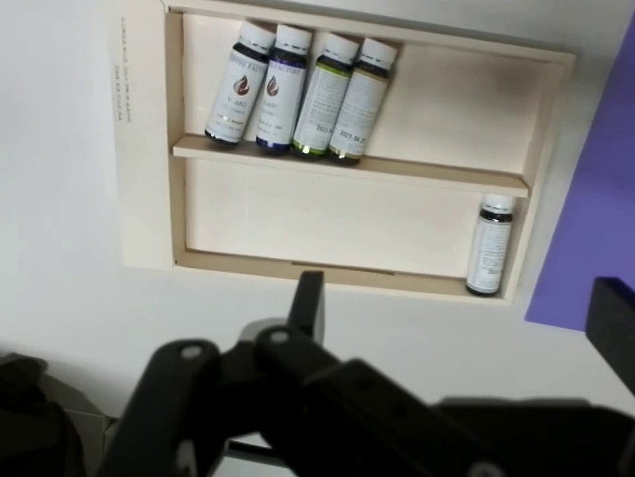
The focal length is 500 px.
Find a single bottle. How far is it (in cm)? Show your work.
Pixel: (490, 250)
Endpoints: (481, 295), (498, 195)
Size in the image = sqrt((498 - 481)**2 + (295 - 195)**2) = 101 px
Actual size ~ 7.7 cm
Distance = focal length * actual size / size in the image = 500 * 7.7 / 101 = 38.1 cm
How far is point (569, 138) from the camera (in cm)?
35.4
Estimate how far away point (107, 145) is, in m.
0.35
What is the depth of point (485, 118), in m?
0.35
